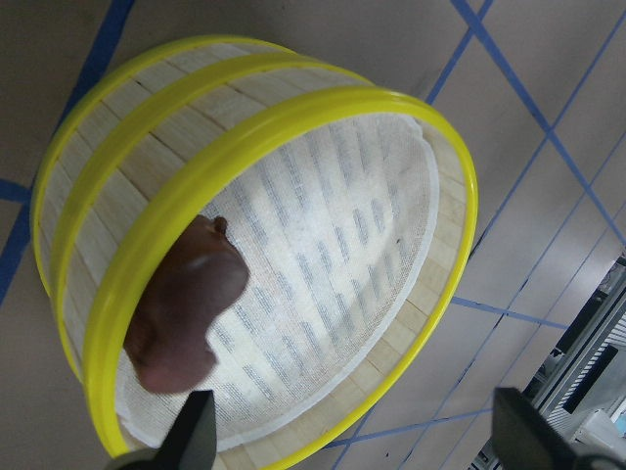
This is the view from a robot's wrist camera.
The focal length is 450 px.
Q: Distance of pixel (100, 95) from the lens (centimeters)? Answer in a sentence.
A: Its depth is about 21.3 centimetres.
Q: ok so pixel (444, 438) and pixel (199, 325), which one is further away from the camera in this shot
Answer in a sentence.
A: The more distant is pixel (444, 438).
Q: Would you say pixel (313, 384) lies more than 70 centimetres from where the camera is?
A: no
